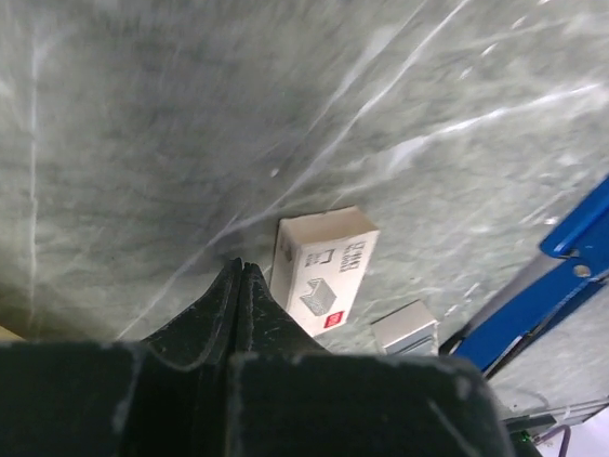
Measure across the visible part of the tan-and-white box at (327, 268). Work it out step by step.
Physical span ~ 3.5 cm
Opposite edges: (275, 251), (361, 280)
Apparent span = sqrt((361 - 275)**2 + (280 - 251)**2) = 91 px
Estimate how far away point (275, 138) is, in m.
0.12
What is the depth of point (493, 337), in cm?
24.5
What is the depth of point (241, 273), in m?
0.13
